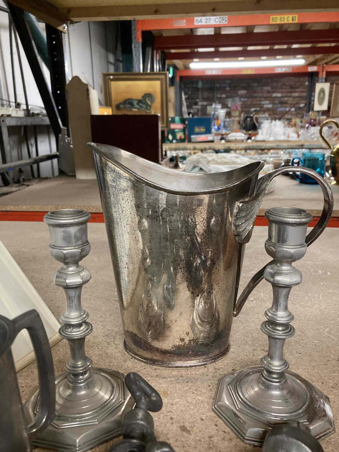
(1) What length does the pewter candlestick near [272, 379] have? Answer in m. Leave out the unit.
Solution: 0.227
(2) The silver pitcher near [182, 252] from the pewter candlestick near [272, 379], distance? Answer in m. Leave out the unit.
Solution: 0.153
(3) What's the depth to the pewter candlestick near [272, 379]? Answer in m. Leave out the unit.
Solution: 0.513
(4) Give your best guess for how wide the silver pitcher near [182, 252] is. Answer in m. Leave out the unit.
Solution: 0.210
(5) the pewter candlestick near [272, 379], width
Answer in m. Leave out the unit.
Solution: 0.100
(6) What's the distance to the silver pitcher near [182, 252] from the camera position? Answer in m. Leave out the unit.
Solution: 0.536
